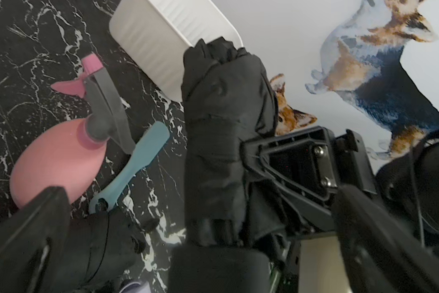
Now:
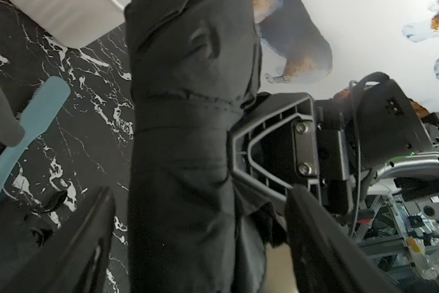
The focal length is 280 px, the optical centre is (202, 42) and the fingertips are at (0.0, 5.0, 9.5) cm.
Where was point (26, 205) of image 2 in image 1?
[129, 218]
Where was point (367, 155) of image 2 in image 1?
[434, 212]
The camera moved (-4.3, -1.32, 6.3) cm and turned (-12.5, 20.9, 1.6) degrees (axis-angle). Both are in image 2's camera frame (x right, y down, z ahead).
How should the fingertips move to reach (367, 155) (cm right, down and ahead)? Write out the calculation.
Match in image 1: (434, 212)
Lens distortion: small
Without the rotation = (434, 212) rotated by (12.5, -20.9, -1.6) degrees = (288, 112)
Parallax in x = 288 - 367 = -79 px
Pixels from centre = 288 - 202 = 86 px
Depth = (focal length × move right - pixels from centre × move ahead) / parallax = (280 × (-4.3) - 86 × 6.3) / (-79) = (-1204 - 541.8) / (-79) = -1745.8 / (-79) = 22.1 cm
Right of the camera ≈ 13.1 cm
Down from the camera ≈ 8.3 cm
From the fingertips = (right, down, depth) - fingertips = (13.1, 8.3, 22.1) - (0.0, 5.0, 9.5) = (13.1, 3.3, 12.6) cm
Between the fingers? no
